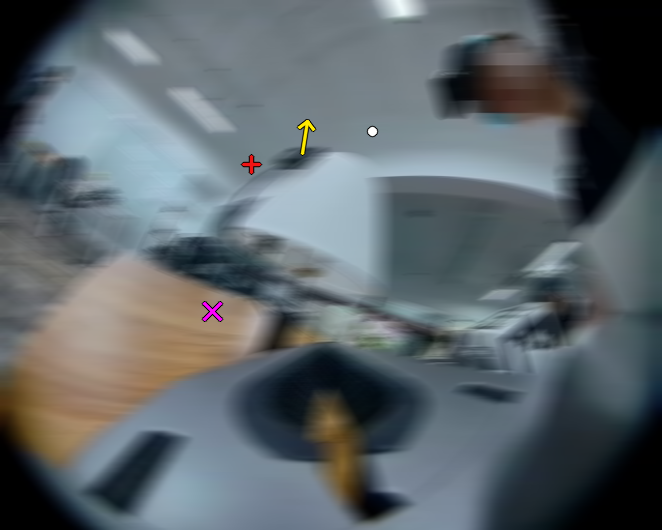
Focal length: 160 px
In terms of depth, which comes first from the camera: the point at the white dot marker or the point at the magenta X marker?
Closer: the point at the magenta X marker
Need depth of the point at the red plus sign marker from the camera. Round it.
The depth is 3.3 metres.
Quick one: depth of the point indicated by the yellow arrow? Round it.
2.1 metres or so.
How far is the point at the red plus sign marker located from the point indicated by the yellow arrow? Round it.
Straight line: 2.0 metres.
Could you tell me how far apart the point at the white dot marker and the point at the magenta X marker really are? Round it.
Approximately 2.7 metres.
